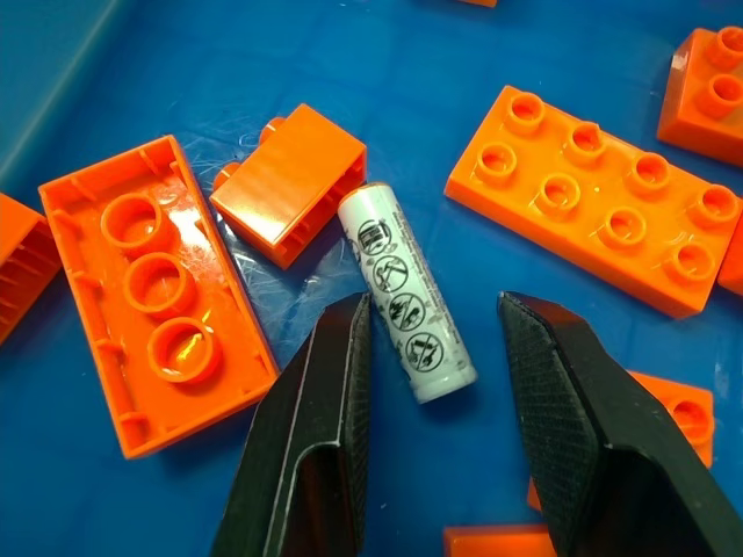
**Question:** How far does the battery @ <408, 291> lie from the point of view of this shot? Roughly is fine.
**Answer:** I'd estimate 9 centimeters.

**Question:** How far does the battery @ <408, 291> extend at its longest? Roughly is fine.
**Answer:** About 5 centimeters, I think.

